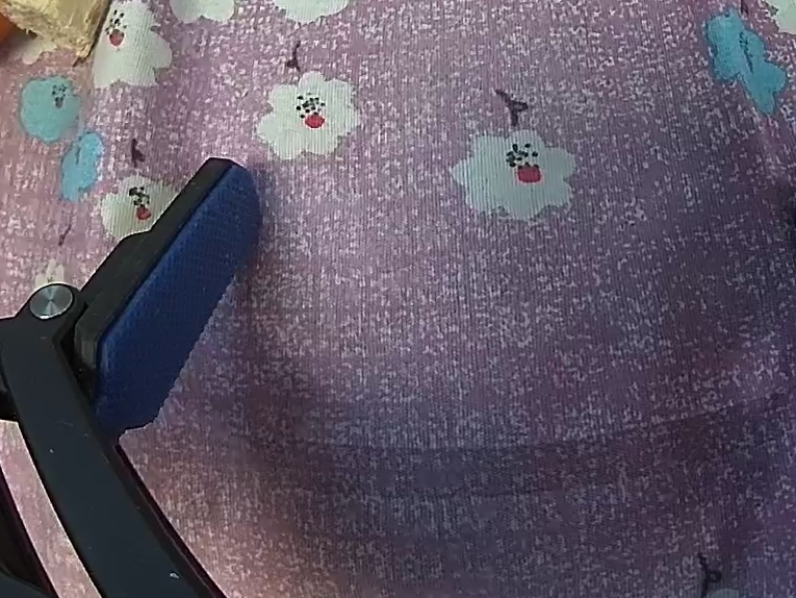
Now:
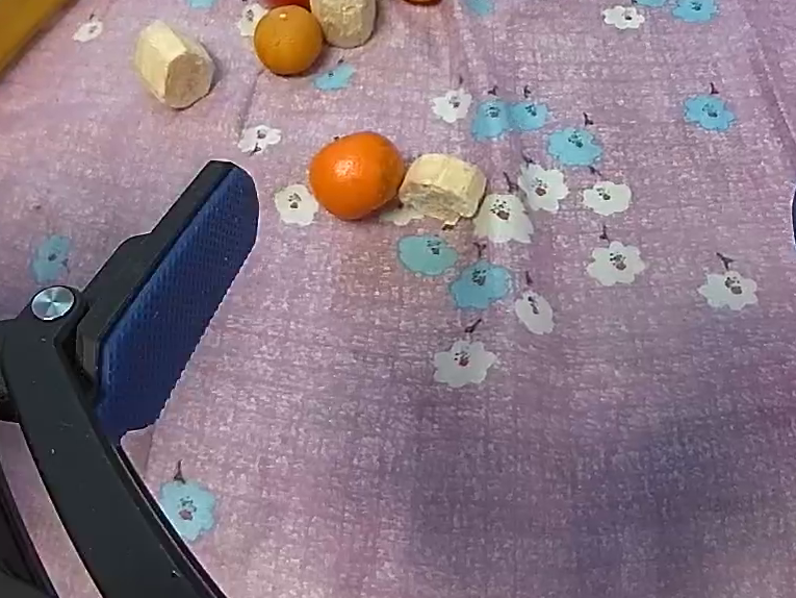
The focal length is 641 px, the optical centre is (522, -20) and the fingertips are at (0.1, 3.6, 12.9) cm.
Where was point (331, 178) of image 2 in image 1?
out of view
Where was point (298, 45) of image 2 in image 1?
out of view
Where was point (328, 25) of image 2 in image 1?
out of view
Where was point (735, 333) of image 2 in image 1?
[509, 274]
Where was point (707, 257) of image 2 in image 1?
[476, 100]
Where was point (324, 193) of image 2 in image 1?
out of view
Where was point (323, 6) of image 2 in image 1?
out of view
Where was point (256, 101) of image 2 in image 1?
out of view
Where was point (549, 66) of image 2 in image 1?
out of view
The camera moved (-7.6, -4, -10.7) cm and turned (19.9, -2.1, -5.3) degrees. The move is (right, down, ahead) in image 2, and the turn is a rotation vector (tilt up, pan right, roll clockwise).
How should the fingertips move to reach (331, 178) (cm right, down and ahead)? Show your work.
Same point in image 1: out of view, so can't triangulate
Depth by eye ≈ 20.6 cm
Right of the camera ≈ -6.6 cm
Down from the camera ≈ 6.8 cm
From the fingertips = (right, down, depth) - fingertips = (-6.6, 6.8, 20.6) - (0.1, 3.6, 12.9) = (-6.7, 3.2, 7.7) cm
Is that point where the fingertips would close? no
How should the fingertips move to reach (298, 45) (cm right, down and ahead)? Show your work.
Same point in image 1: out of view, so can't triangulate
Depth by eye ≈ 27.0 cm
Right of the camera ≈ -9.9 cm
Down from the camera ≈ 2.9 cm
From the fingertips = (right, down, depth) - fingertips = (-9.9, 2.9, 27.0) - (0.1, 3.6, 12.9) = (-10.0, -0.7, 14.1) cm
Is that point where the fingertips would close? no
